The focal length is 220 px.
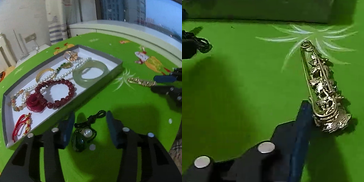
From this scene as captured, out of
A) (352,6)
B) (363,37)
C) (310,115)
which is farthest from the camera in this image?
(352,6)

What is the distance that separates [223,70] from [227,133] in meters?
0.053

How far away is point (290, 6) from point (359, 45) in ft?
0.211

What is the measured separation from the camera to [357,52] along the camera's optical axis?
0.145 m

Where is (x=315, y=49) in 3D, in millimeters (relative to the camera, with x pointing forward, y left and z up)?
(156, -31, 31)

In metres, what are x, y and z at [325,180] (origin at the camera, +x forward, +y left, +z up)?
(0.110, -0.025, -0.050)

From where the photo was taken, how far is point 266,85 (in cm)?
15.3

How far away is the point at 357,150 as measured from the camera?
11.2 centimetres

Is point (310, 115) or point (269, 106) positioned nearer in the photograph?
point (310, 115)

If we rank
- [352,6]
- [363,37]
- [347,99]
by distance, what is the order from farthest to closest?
[352,6] → [363,37] → [347,99]

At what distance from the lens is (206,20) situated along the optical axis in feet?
0.712

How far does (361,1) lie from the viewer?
0.173 m

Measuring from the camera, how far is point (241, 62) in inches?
6.74

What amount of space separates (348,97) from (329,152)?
3.8 centimetres

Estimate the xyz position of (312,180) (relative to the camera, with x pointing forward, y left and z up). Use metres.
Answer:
(0.112, -0.019, -0.050)

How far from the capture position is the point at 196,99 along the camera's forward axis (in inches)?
6.47

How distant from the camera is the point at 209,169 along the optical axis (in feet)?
0.251

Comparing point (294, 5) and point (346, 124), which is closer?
point (346, 124)

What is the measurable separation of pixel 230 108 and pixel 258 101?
0.022m

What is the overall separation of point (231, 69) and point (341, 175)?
0.365 feet

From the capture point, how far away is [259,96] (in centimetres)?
15.0

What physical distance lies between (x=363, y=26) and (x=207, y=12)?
15.3 cm

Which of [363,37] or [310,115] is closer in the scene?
[310,115]
